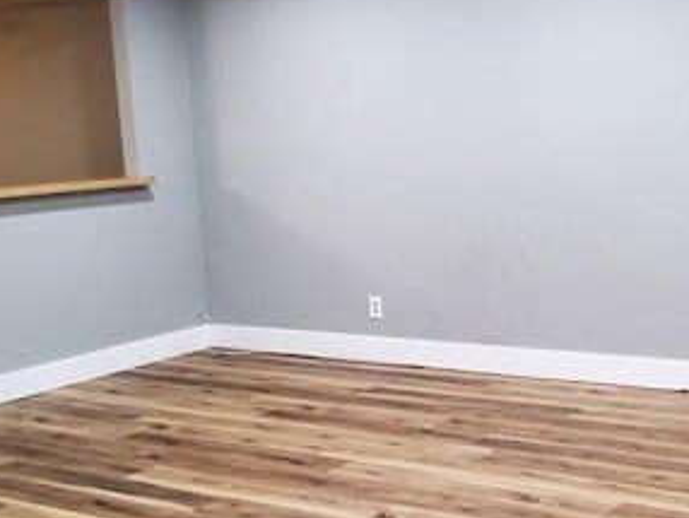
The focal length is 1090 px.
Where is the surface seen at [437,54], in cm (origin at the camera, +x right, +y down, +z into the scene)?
(45, -97, 520)

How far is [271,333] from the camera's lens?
20.0 feet

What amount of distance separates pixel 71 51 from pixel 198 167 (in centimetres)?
99

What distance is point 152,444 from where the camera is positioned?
14.7ft

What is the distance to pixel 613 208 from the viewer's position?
15.4 feet

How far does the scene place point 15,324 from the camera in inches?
213

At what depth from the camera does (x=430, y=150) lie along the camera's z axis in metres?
5.28

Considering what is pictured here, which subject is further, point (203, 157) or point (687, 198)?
point (203, 157)

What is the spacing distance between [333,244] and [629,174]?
172 cm

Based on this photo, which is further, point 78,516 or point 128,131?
point 128,131

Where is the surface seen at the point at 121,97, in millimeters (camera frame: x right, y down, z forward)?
(-1162, -853, 6039)

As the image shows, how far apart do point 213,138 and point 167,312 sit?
38.7 inches

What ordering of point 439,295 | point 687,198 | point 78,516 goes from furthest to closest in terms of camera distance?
point 439,295
point 687,198
point 78,516

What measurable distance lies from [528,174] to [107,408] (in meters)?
2.19

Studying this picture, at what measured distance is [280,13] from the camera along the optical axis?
573 cm

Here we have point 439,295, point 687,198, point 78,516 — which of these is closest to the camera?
point 78,516

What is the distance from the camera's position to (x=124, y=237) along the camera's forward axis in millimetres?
5897

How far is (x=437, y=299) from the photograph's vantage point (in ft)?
17.7

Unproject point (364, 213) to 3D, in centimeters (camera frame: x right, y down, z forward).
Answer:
(11, -23, 557)

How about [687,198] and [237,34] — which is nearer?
[687,198]

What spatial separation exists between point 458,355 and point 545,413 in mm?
937

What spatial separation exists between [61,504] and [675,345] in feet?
8.35

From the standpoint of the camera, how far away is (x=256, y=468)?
4.05m
